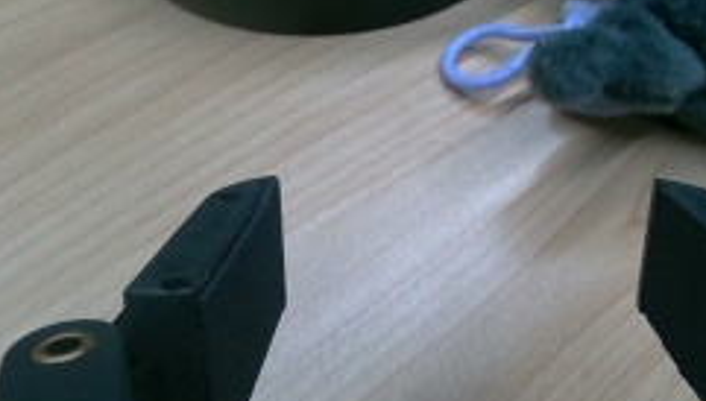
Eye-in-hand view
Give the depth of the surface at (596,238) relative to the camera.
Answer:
Depth: 15.4 centimeters.
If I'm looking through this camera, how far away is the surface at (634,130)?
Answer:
It's 17.4 centimeters away.
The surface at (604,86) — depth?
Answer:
14.1 centimeters.
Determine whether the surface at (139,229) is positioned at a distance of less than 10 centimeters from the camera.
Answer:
No
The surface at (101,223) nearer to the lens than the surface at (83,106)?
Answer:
Yes
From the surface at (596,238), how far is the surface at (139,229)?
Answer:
Close to 11.4 centimeters.
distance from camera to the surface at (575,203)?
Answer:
I'd say 16.0 centimeters.
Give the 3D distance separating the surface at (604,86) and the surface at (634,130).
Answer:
About 4.1 centimeters apart.
